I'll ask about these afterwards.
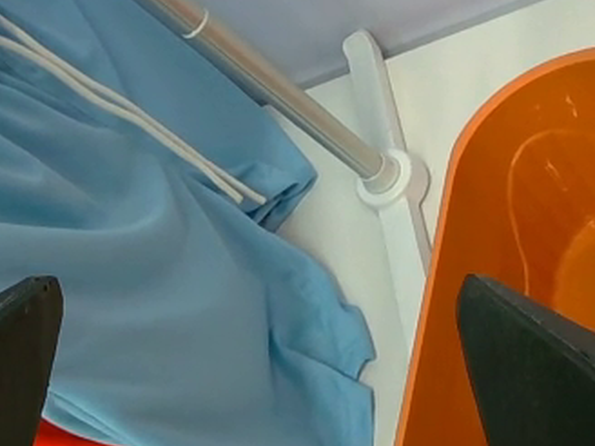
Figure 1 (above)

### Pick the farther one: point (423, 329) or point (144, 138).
point (144, 138)

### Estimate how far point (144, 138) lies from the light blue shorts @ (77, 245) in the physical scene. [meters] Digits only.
0.164

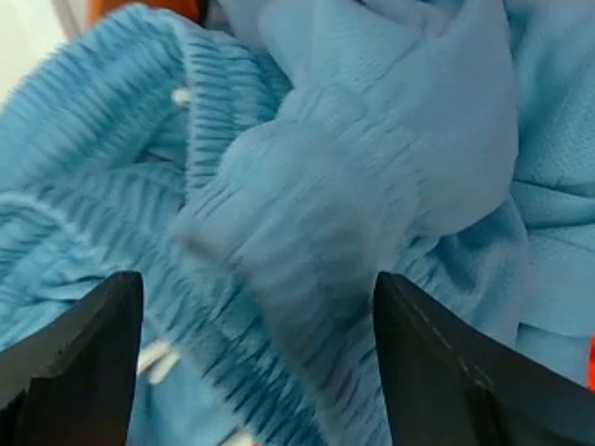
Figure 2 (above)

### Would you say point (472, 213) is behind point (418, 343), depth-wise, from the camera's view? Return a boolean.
True

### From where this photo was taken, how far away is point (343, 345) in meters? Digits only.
0.169

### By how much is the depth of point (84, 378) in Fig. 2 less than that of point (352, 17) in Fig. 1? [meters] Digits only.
0.593

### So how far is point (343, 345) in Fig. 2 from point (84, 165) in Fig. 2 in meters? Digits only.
0.126

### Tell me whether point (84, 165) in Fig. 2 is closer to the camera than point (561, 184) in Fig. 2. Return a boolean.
False

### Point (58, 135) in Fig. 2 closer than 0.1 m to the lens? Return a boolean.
False

